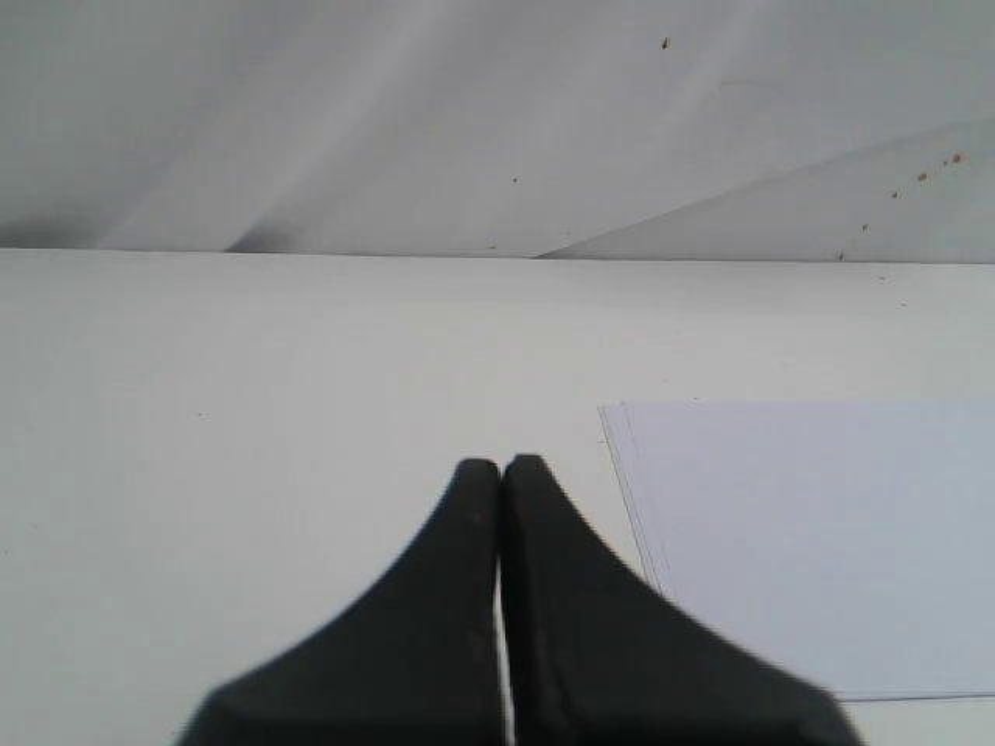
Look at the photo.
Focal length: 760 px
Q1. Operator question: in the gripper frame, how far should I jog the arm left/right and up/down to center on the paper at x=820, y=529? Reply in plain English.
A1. You'd move 17.1cm right and 16.6cm down.

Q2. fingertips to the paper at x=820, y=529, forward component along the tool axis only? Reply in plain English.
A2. About 24.7cm along the axis.

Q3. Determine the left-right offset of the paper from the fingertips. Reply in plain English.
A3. Should be 17.1cm right.

